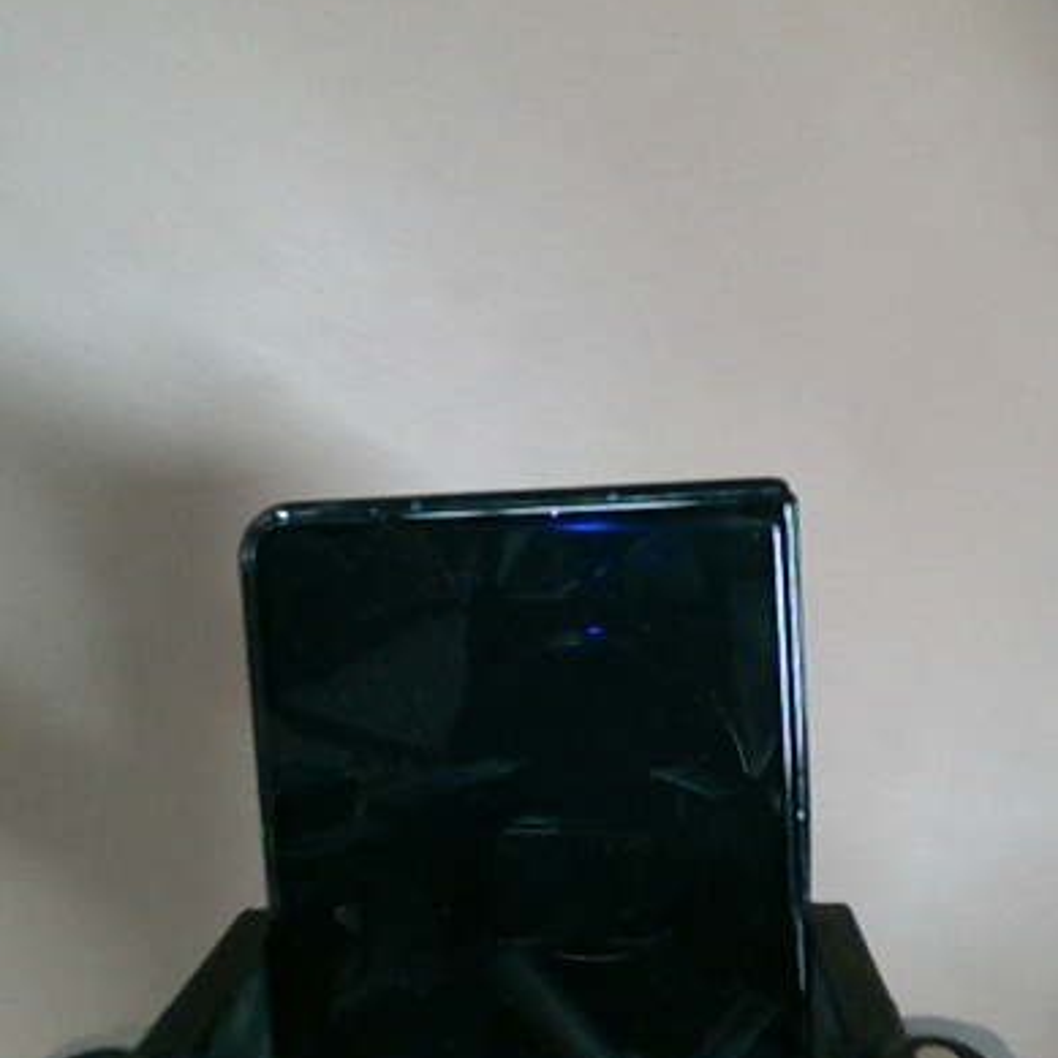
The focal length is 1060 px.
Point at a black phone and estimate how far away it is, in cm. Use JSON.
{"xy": [531, 711], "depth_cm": 13.3}
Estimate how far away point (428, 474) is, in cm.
24.6
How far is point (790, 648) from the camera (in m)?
0.134
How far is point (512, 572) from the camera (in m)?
0.132
